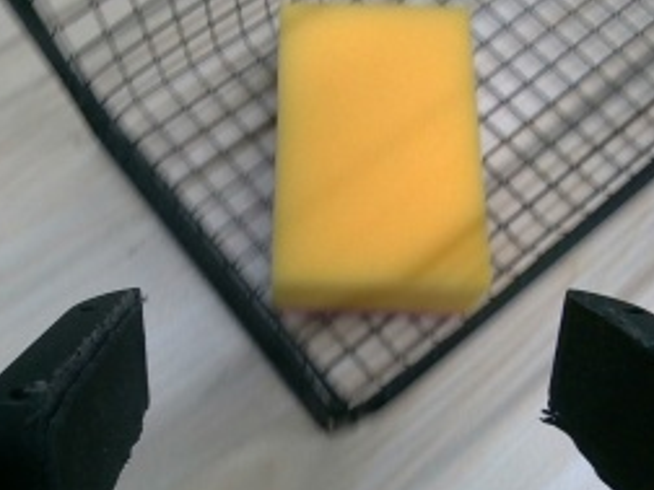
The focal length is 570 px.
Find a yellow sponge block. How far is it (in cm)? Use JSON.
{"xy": [380, 190], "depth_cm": 18.1}
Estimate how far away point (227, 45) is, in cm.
23.3
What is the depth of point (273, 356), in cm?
19.9
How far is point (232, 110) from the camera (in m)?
0.226
